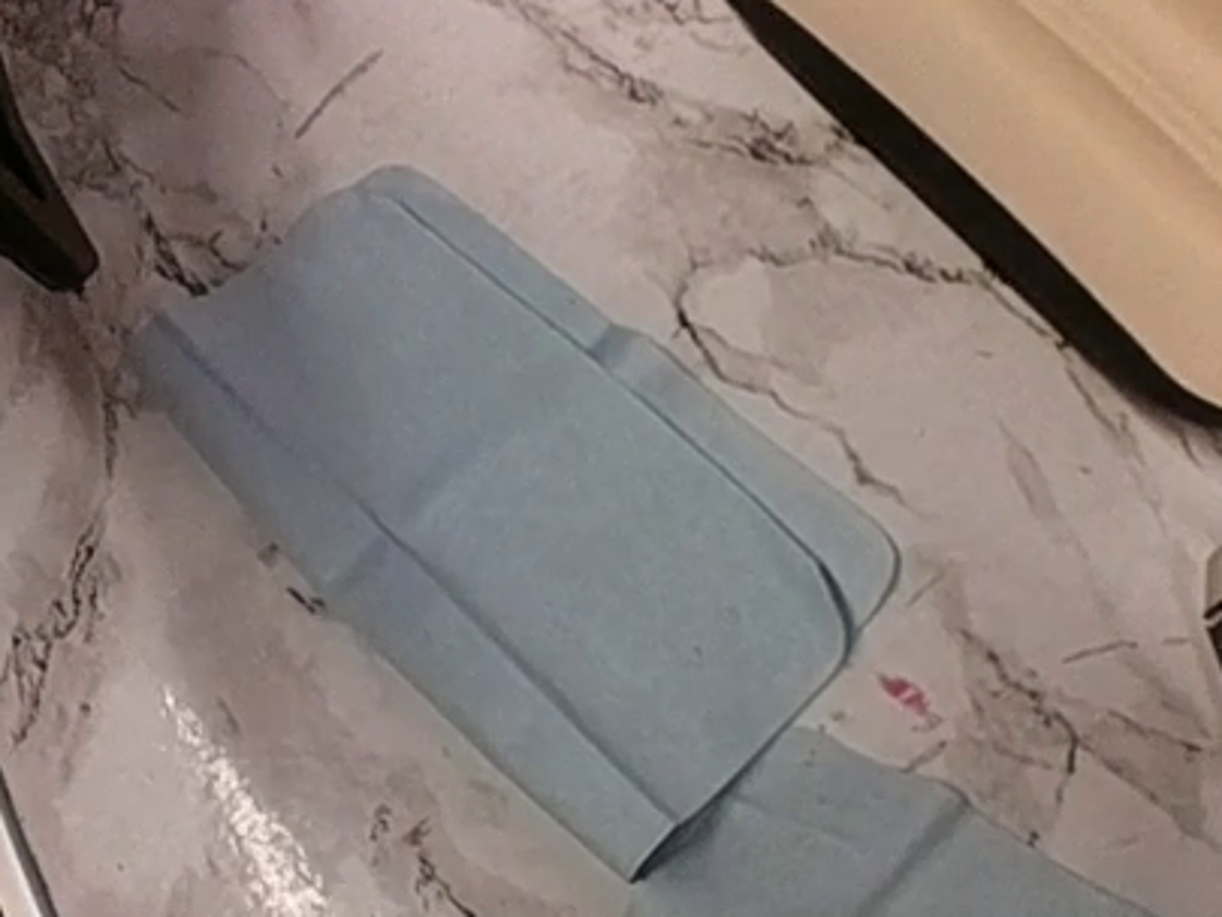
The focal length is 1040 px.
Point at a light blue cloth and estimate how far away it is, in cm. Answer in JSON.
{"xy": [617, 586], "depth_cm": 16.9}
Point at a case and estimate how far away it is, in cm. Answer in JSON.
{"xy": [1172, 104], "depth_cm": 18.3}
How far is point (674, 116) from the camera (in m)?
0.201
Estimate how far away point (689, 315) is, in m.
0.187
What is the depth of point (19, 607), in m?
0.168
